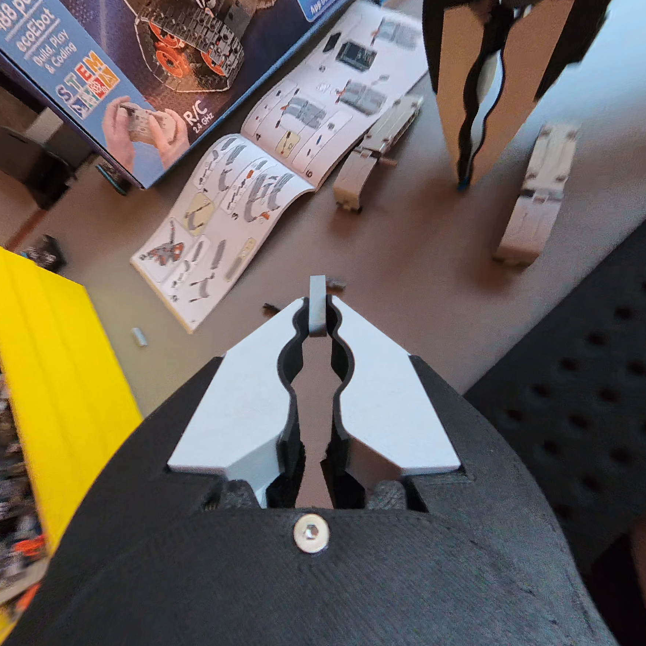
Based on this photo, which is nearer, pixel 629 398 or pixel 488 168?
pixel 629 398

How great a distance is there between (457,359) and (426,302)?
1.87 inches

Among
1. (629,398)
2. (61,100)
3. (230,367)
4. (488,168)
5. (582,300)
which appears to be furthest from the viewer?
(61,100)

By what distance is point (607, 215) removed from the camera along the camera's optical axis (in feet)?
0.676

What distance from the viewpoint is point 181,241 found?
310mm

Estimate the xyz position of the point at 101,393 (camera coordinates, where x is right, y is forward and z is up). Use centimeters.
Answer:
(-18.9, 25.1, -6.1)

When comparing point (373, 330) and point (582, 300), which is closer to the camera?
point (373, 330)

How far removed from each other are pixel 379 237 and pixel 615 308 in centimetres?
15.9

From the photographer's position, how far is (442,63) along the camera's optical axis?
0.190 meters

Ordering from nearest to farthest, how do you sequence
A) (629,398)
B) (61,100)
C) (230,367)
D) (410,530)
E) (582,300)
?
(410,530) < (230,367) < (629,398) < (582,300) < (61,100)

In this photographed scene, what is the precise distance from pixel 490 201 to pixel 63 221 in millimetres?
483

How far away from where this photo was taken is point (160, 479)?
62 millimetres

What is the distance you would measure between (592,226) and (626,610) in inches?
10.48

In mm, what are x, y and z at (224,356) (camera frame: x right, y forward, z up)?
(-32, 96, -11)

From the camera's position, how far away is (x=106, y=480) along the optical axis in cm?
6.1

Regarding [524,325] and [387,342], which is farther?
[524,325]

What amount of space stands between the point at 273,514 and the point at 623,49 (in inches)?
14.87

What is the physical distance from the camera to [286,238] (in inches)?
10.90

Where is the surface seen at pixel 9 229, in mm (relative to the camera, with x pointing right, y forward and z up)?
(-433, 408, 129)

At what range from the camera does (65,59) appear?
0.791ft

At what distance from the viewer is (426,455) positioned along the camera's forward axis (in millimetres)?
66

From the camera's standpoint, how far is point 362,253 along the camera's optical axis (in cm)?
25.2

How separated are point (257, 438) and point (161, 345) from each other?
0.263 m
